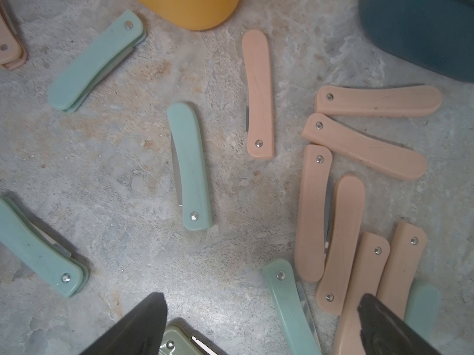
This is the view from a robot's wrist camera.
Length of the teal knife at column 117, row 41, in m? close to 0.101 m
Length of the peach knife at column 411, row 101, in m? close to 0.101 m
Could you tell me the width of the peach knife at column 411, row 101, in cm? About 2.1 cm, judging by the image.
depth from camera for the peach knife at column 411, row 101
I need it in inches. Roughly 6.3 in from the viewpoint.
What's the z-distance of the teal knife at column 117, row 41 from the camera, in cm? Looks like 17.1 cm.
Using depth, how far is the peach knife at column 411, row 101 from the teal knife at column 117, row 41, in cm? ~25.1 cm
